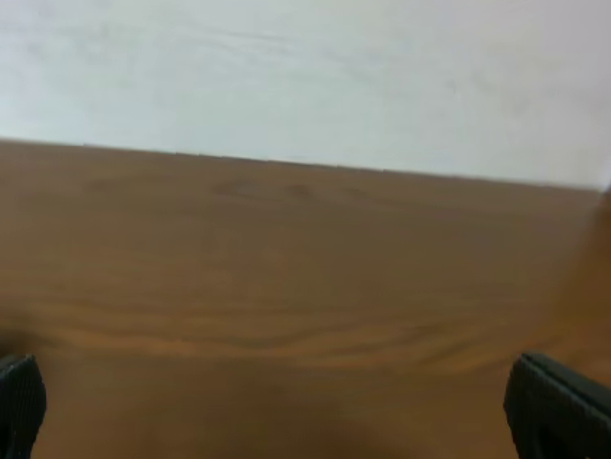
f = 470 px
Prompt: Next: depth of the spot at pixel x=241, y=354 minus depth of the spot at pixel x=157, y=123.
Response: My estimate is -23.6 centimeters.

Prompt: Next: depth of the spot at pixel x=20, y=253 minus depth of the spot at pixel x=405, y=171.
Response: My estimate is -28.8 centimeters.

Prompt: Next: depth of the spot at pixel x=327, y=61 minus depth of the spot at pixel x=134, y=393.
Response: My estimate is 28.4 centimeters.

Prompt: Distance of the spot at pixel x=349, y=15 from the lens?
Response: It's 54.9 centimeters away.

